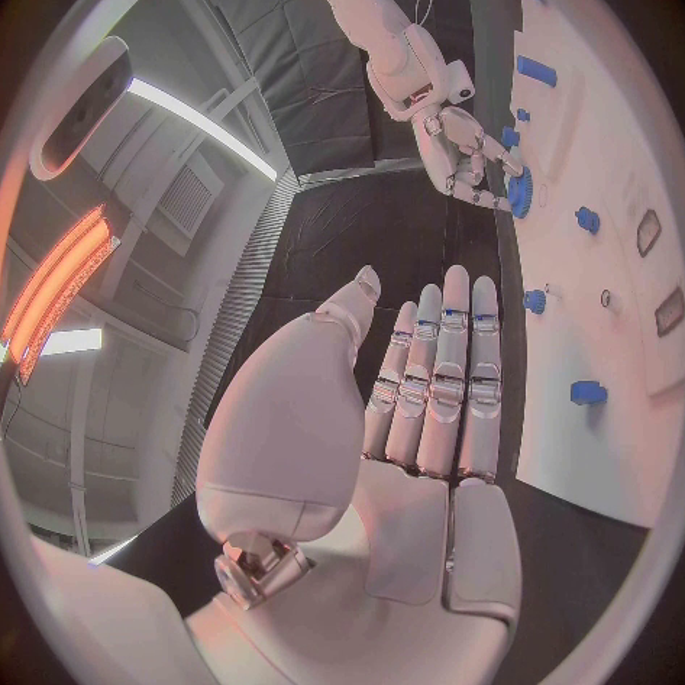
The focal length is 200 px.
the surface at (284, 270) distance from viewpoint: 1.1 metres
the surface at (173, 265) distance from lens: 1.4 metres
camera-nearest of the surface at (280, 281) and the surface at (245, 193): The surface at (280, 281)
